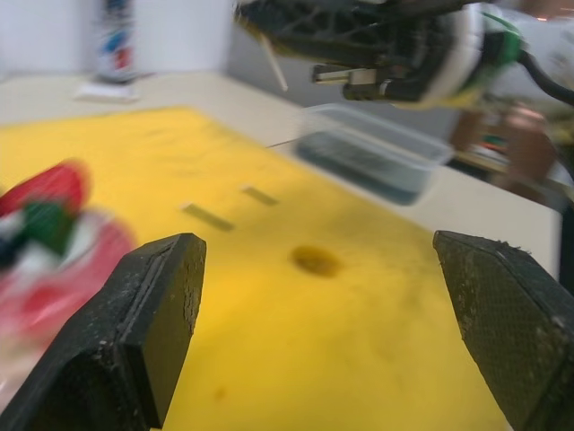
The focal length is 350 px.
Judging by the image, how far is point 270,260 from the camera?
0.283 meters

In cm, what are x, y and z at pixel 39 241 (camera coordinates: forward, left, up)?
(12.4, 8.8, -0.9)

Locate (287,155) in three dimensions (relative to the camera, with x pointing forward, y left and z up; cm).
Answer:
(51.2, 0.1, 8.8)

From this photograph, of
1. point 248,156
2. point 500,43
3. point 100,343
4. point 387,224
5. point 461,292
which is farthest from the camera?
point 248,156

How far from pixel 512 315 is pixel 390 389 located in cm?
15.7

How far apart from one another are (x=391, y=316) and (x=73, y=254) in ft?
0.672

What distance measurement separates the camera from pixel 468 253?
8.2cm

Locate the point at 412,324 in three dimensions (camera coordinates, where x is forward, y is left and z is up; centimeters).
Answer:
(25.1, -8.8, -7.6)

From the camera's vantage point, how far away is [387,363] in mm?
217

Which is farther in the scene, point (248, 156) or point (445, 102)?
point (248, 156)

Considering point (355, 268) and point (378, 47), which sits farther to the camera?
point (355, 268)

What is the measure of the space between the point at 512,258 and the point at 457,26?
0.483 ft

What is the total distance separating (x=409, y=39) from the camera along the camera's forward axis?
0.559 feet

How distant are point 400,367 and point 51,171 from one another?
0.212 metres

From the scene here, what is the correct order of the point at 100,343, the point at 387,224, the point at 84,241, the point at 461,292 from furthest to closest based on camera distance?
the point at 387,224 → the point at 84,241 → the point at 461,292 → the point at 100,343

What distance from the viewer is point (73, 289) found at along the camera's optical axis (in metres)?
0.127

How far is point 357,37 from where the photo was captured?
158 mm

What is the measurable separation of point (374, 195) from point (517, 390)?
1.357 feet

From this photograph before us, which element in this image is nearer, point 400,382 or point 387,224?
point 400,382

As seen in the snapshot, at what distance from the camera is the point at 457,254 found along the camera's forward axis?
8.7cm

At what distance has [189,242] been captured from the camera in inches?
3.34

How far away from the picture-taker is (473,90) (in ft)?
0.663

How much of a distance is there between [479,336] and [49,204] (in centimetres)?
14.6
